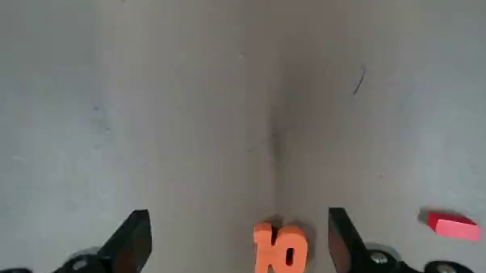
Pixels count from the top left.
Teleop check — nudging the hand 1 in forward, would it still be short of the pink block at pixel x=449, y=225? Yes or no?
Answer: yes
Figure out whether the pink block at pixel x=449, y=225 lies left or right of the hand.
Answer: Horizontally, the pink block at pixel x=449, y=225 is offset from the gripper to the right.
